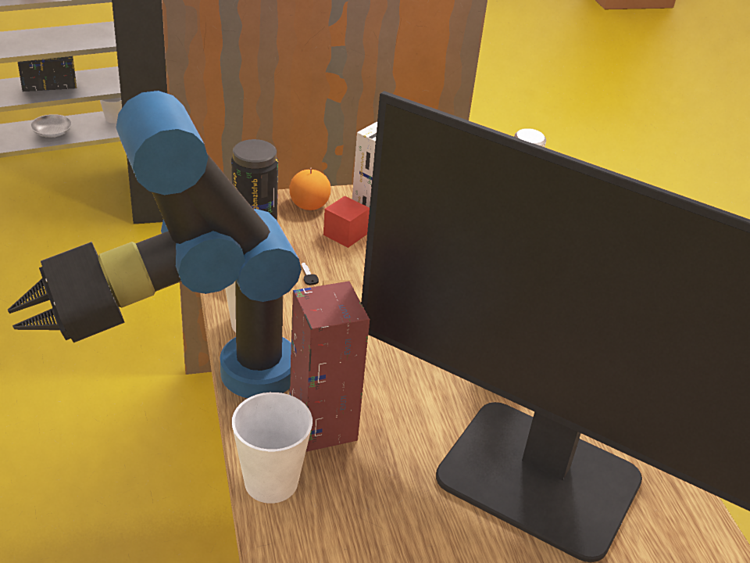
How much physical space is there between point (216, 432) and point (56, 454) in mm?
336

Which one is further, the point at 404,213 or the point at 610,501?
the point at 610,501

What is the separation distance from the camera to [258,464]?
106.0 cm

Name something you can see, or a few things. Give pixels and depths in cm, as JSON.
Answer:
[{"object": "key", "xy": [308, 276], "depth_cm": 144.7}, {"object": "cube", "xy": [346, 221], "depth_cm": 149.1}]

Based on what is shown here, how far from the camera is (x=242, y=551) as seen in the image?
1059mm

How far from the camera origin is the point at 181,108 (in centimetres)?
101.8

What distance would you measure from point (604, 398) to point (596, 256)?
0.592 feet

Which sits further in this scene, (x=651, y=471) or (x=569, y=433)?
(x=651, y=471)

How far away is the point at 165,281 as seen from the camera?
1090 millimetres

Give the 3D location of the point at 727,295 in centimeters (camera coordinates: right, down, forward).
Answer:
(33.5, 1.3, 90.5)

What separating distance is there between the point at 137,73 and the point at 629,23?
2468 millimetres

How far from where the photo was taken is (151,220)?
2689 millimetres

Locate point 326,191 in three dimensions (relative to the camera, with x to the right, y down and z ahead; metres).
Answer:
(-0.079, -0.148, 1.565)

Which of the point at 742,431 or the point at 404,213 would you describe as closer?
the point at 742,431

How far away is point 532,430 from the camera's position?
1.146 meters

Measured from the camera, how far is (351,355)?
3.612 feet

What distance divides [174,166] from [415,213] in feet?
0.869

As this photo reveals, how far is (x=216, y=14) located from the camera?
5.616ft
